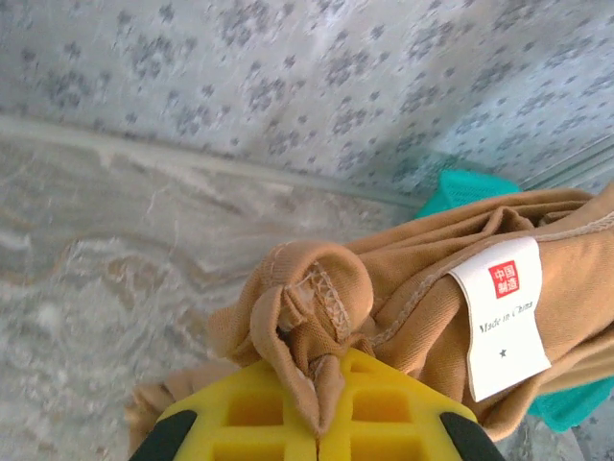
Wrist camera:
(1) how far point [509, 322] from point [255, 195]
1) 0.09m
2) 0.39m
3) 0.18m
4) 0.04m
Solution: 2) 0.39m
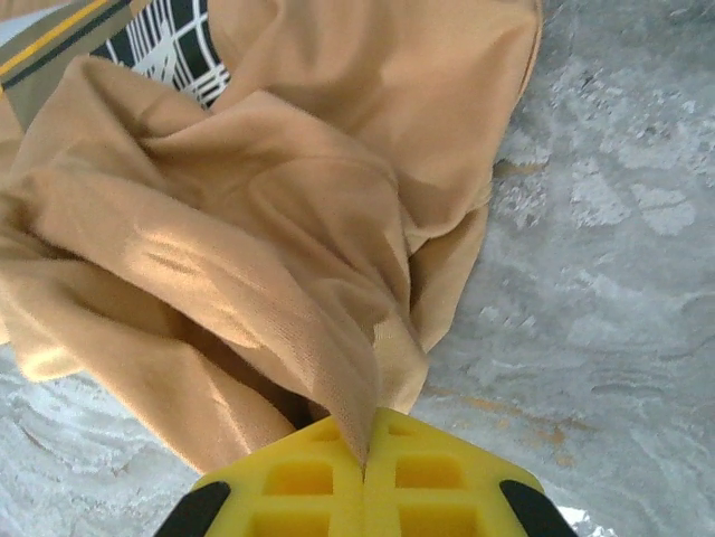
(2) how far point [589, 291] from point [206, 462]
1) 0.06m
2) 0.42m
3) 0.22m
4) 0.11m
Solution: 4) 0.11m
